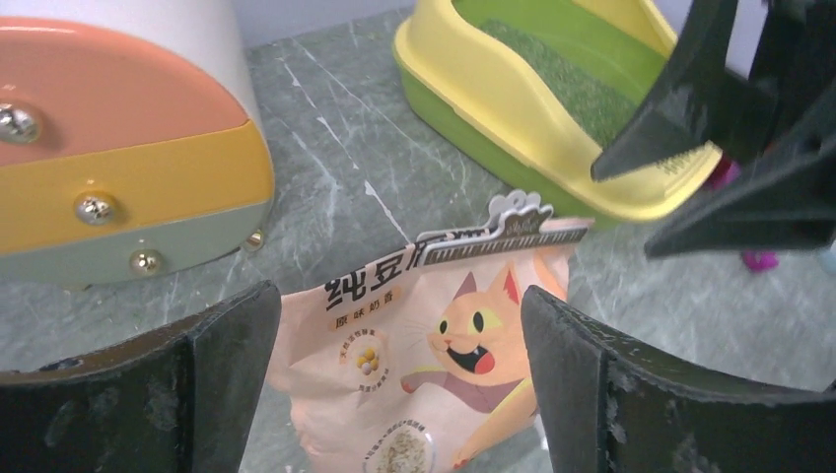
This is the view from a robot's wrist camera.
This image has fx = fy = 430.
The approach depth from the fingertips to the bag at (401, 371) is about 0.03 meters.
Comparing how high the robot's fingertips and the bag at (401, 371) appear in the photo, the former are higher.
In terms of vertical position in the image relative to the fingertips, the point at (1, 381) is further down.
